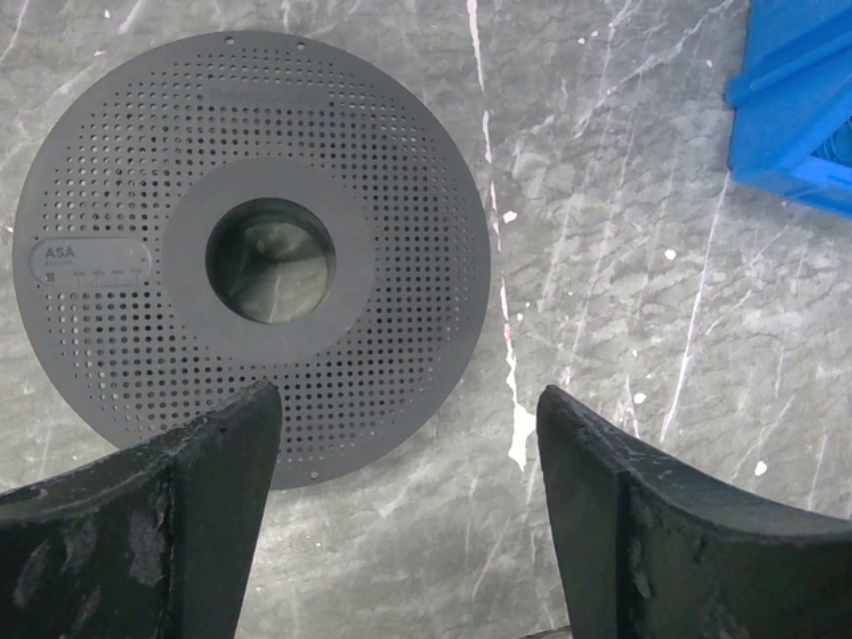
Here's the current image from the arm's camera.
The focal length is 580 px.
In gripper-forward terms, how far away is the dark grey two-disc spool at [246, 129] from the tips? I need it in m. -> Around 0.138 m forward.
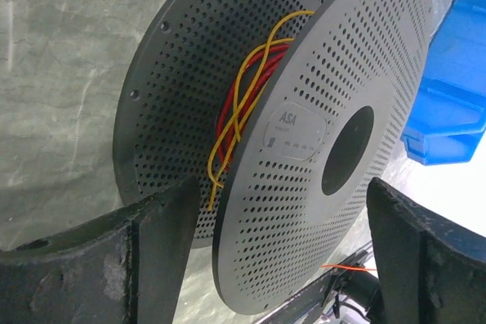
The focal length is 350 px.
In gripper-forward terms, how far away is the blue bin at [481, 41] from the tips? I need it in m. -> Around 0.320 m forward.
